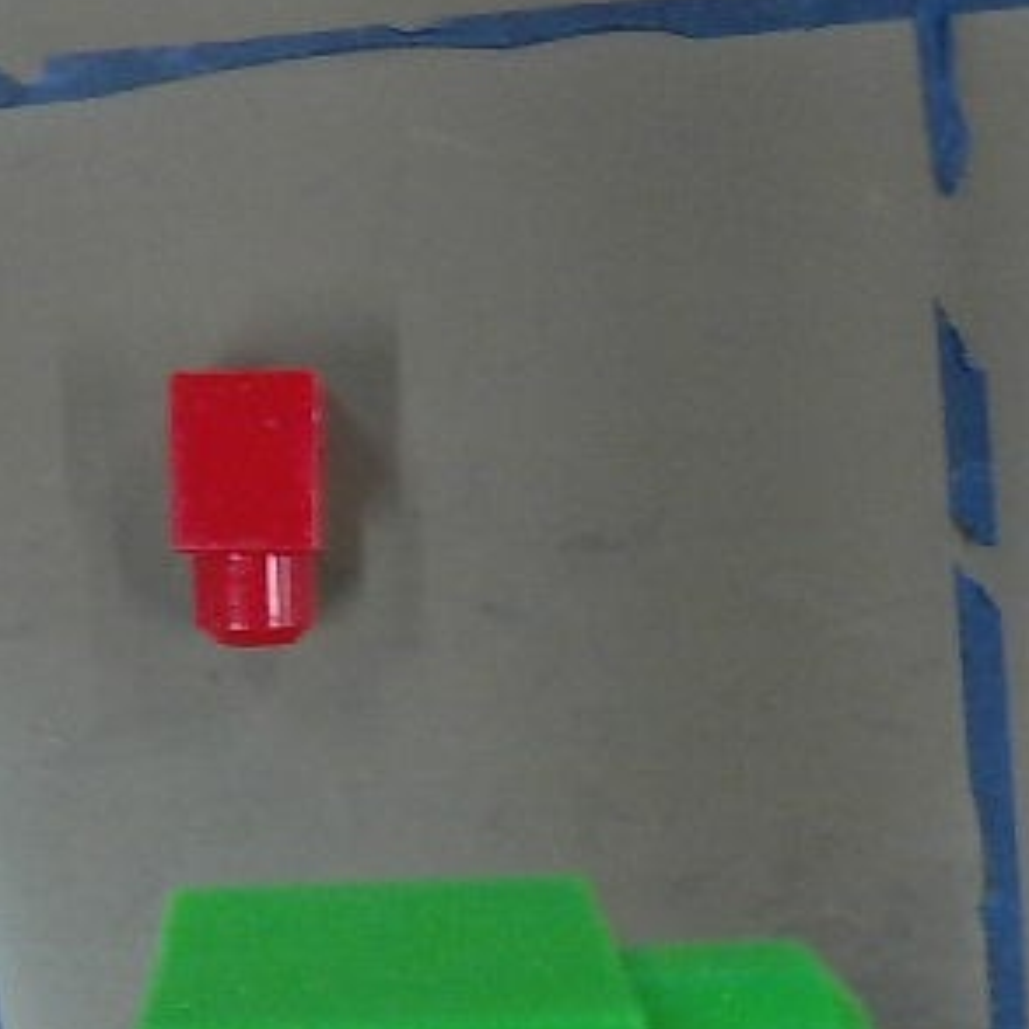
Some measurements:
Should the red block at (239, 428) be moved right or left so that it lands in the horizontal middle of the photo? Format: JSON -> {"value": "right"}
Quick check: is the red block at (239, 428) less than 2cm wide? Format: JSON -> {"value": false}
